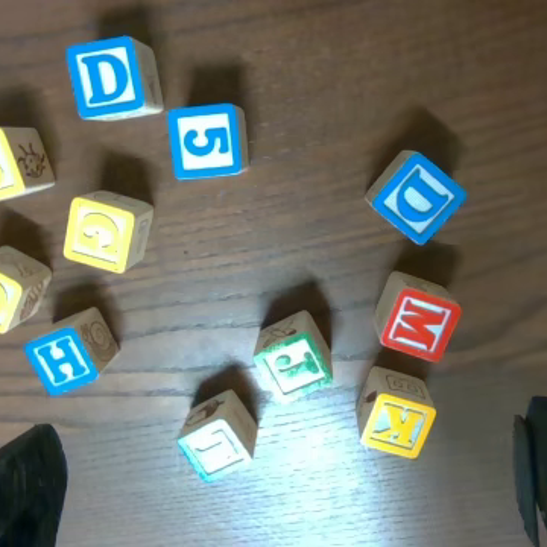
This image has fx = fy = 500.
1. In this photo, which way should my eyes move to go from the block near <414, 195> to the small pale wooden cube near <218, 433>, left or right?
left
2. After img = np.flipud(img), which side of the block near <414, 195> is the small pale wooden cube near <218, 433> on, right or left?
left
